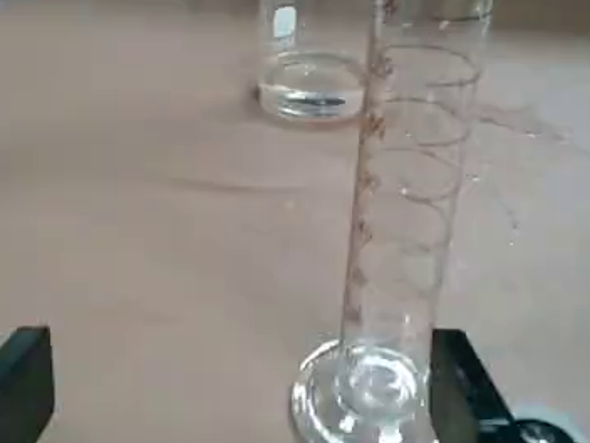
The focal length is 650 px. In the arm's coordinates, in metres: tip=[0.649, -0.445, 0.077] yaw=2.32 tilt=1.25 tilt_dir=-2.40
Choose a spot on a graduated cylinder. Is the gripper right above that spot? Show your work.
Graduated cylinder: at (408, 202)
Going straight down, the gripper lands: below the picture
Gap right in the picture ≈ 0.042 m
Gap up in the picture ≈ 0.031 m
Picture right, in the arm's axes = (cos(yaw), sin(yaw)) = (cos(2.32), sin(2.32)) = (-0.681, 0.732)
Picture up, in the arm's axes = (-sin(yaw), cos(yaw)) = (-0.732, -0.681)
Move = gap right * picture right + gap up * picture up = 0.042 * (-0.681, 0.732) + 0.031 * (-0.732, -0.681) = (-0.051, 0.010) m
New position = tip + move = (0.649, -0.445) + (-0.051, 0.010) = (0.598, -0.435) m
Length of the move = sqrt((-0.051)^2 + 0.010^2) = 0.052 m
Lined up (within 0.02 m)? 0.052 >= 0.02, so no
